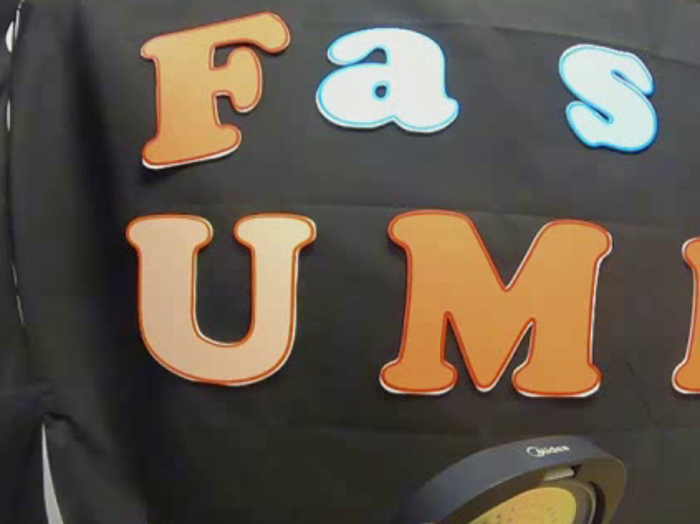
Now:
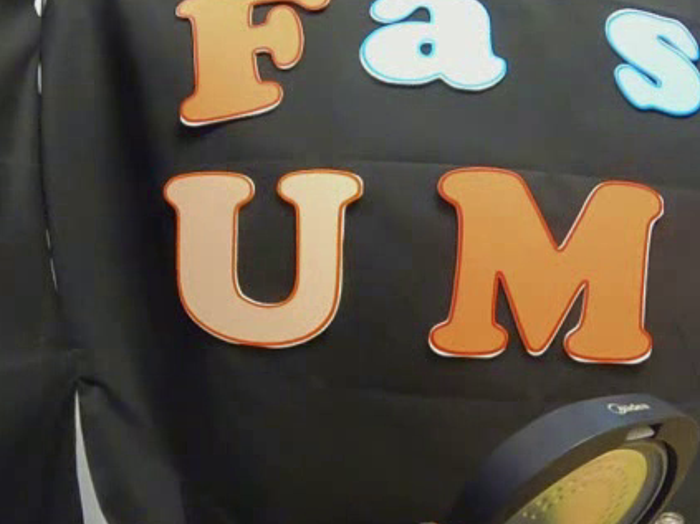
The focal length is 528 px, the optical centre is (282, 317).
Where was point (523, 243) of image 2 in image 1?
[471, 284]
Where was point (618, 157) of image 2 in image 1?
[566, 196]
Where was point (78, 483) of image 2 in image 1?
[46, 511]
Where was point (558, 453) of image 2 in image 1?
[478, 491]
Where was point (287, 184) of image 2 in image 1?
[243, 227]
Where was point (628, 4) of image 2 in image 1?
[583, 39]
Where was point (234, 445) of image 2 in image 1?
[194, 476]
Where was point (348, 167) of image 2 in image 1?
[302, 211]
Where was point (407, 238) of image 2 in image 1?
[359, 280]
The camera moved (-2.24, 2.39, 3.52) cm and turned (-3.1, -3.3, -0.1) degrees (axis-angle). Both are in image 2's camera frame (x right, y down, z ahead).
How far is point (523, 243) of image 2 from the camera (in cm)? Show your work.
Match in image 1: (471, 284)
Lens distortion: too large to triangulate
Estimated depth ~ 73.4 cm
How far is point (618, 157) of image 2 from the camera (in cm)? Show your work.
Match in image 1: (566, 196)
Lens distortion: too large to triangulate
Estimated depth ~ 68.7 cm
